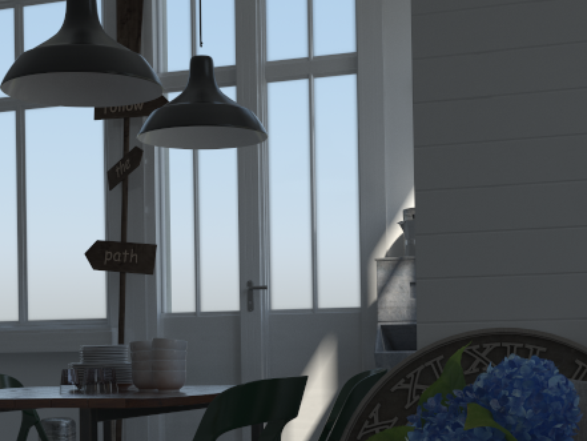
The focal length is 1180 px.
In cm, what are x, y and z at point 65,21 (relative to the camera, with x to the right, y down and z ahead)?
(-91, -78, 479)

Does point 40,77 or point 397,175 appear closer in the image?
point 40,77

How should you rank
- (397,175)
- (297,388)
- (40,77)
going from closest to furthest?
(297,388) → (40,77) → (397,175)

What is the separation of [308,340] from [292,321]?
14 centimetres

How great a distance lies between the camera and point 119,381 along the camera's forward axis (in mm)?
4846

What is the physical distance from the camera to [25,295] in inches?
286

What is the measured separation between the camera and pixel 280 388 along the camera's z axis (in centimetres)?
373

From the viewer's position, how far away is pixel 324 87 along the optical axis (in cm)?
674

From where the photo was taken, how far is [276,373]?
665 centimetres

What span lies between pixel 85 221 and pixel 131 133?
61cm

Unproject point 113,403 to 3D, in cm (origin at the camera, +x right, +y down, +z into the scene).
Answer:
(-59, 60, 385)

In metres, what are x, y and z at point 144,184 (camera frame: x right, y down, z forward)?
(-0.88, -0.21, 6.98)

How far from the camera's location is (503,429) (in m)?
1.11

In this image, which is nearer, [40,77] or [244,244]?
[40,77]

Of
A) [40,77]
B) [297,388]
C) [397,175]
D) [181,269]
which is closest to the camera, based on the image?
[297,388]

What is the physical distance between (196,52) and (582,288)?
3.76 meters

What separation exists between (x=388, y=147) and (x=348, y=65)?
0.53 metres

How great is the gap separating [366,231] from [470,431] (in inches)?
211

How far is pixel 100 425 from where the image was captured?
273 inches

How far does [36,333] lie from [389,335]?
7.54 feet

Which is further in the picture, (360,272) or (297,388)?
(360,272)

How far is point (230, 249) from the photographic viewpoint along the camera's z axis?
6.84 meters

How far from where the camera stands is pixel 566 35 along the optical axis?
3.89 meters
